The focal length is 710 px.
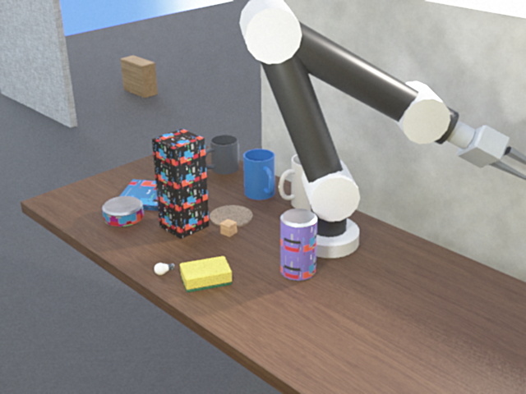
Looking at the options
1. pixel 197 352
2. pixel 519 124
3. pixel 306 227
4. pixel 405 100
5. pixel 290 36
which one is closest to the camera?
pixel 290 36

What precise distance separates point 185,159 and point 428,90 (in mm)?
496

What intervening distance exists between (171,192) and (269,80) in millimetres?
326

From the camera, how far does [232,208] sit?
1.559 meters

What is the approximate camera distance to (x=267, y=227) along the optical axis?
4.895 ft

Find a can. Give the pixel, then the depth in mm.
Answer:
(298,244), 1273 mm

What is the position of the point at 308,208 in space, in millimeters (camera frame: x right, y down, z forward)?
(100, 26, 1553)

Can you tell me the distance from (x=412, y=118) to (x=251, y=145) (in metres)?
2.596

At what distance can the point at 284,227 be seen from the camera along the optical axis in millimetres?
1272

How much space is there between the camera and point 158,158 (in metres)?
1.413

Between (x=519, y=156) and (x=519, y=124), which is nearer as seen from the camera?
(x=519, y=156)

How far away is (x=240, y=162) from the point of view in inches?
70.20

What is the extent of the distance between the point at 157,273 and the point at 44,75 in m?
3.185

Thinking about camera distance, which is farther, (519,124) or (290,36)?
(519,124)

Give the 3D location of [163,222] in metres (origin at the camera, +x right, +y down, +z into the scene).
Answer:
(-0.207, 0.054, 1.480)

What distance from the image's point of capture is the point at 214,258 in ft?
4.367

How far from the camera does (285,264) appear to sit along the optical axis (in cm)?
130.6

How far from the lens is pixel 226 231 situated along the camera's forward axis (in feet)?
4.787
